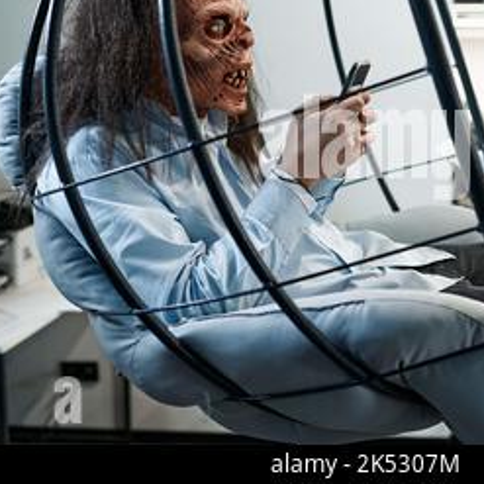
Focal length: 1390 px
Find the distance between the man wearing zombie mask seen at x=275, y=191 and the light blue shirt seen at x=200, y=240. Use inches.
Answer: 5.8 inches
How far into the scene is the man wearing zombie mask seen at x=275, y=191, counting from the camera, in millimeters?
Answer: 1972 millimeters
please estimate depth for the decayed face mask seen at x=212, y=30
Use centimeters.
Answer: 204.3 centimeters
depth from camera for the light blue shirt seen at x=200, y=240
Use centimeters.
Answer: 203.4 centimeters
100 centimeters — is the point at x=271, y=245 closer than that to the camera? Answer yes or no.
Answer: no
